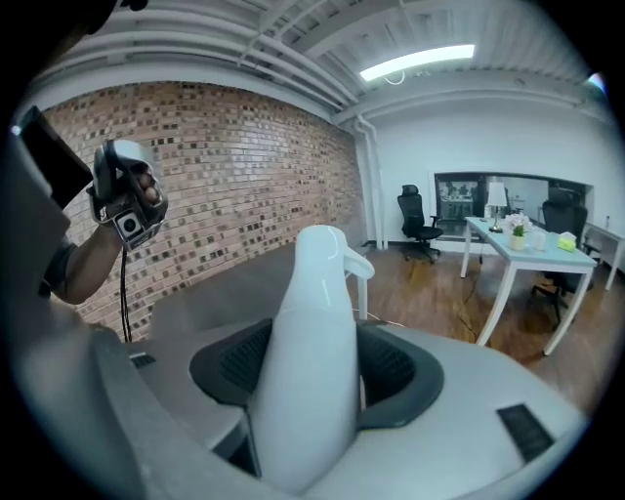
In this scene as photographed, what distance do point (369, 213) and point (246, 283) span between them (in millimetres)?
2830

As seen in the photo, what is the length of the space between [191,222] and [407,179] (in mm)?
3020

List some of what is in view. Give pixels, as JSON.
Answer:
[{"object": "bottle", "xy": [317, 294]}]

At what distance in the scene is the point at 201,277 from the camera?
94.3 cm

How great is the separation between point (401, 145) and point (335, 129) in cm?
117.5

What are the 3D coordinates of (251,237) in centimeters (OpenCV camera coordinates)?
(-54.6, -8.5, 123.8)

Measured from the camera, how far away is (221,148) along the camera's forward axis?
3.097ft

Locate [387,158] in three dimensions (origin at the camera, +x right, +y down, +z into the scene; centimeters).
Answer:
(132.4, -159.7, 225.7)

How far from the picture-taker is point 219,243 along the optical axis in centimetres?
103.5

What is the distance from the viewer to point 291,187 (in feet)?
5.014

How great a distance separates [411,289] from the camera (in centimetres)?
149.5

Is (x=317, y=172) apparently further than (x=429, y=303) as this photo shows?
Yes

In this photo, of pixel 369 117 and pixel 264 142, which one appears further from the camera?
pixel 369 117

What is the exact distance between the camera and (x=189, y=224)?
860 mm

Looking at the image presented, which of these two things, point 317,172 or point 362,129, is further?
point 362,129

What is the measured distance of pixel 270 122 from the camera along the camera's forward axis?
4.047ft

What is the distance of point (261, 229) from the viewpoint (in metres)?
1.304

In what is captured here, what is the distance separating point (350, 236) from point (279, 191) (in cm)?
155.5
